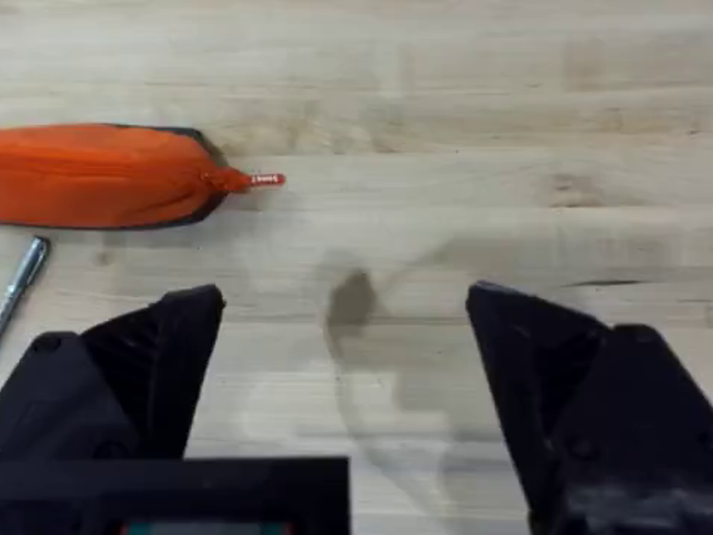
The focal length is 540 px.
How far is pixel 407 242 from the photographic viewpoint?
42.8 centimetres

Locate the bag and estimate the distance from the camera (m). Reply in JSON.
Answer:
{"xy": [60, 176], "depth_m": 0.359}

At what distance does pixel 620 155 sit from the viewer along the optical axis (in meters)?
0.418

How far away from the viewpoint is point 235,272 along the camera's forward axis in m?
0.438

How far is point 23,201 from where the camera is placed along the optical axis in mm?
387

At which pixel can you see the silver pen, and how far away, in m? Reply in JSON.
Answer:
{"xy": [3, 311], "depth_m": 0.445}

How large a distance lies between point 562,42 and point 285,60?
0.219m

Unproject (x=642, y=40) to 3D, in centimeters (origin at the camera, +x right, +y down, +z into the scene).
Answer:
(21.9, -17.4, 42.1)

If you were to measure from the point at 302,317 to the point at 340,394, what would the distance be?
2.66 inches

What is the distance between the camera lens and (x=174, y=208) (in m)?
0.405

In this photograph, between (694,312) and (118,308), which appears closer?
(694,312)

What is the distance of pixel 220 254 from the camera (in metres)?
0.440

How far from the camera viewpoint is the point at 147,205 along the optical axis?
39.1 cm

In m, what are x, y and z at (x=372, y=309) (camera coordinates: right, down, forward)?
(0.012, 0.033, 0.428)

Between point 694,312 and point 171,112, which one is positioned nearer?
point 694,312

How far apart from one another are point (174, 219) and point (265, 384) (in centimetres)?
14.9

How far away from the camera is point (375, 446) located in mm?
423

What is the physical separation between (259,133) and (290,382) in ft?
0.669
